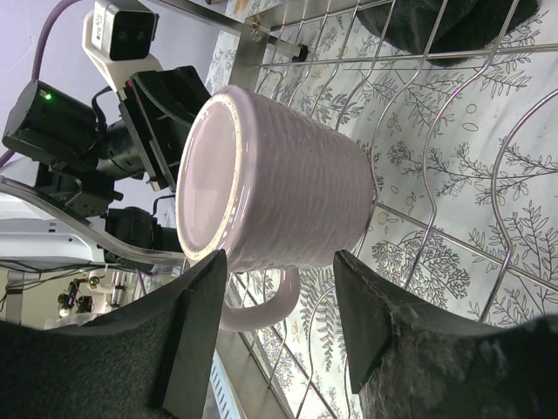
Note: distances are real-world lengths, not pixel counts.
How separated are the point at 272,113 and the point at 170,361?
0.388 ft

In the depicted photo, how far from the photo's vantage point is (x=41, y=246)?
462 millimetres

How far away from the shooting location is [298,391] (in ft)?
0.998

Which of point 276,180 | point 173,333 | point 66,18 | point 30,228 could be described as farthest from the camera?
point 66,18

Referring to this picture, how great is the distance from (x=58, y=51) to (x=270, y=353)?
66.7 cm

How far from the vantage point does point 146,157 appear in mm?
294

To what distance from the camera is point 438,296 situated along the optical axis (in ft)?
0.668

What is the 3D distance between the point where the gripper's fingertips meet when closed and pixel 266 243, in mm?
14

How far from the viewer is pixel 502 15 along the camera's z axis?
0.184 m

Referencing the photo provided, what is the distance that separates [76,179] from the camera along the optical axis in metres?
0.348

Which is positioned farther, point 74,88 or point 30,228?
point 74,88

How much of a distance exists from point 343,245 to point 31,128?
0.911ft

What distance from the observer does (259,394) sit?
0.342 m

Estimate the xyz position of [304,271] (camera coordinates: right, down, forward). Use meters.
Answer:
(0.021, 0.054, 0.323)

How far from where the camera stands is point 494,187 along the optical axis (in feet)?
0.597

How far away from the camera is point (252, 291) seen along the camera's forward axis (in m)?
0.406

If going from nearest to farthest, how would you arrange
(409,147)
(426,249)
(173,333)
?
(173,333), (426,249), (409,147)

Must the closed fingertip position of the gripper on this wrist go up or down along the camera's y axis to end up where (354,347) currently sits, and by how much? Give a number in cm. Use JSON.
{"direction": "down", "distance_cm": 2.5}

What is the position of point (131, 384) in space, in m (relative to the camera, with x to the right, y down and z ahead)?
(-0.027, 0.031, 0.060)

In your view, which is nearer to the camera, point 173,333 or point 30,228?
point 173,333

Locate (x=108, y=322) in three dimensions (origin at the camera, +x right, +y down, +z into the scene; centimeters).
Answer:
(-3.7, 2.3, 7.3)

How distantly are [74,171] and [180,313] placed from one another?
1.031ft

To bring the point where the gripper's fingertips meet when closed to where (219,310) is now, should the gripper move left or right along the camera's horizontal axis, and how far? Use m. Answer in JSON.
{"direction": "left", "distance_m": 0.024}

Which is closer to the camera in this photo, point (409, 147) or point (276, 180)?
point (276, 180)

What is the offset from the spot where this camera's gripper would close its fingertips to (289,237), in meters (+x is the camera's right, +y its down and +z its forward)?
(0.004, -0.007, 0.018)

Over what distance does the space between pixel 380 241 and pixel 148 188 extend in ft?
2.305
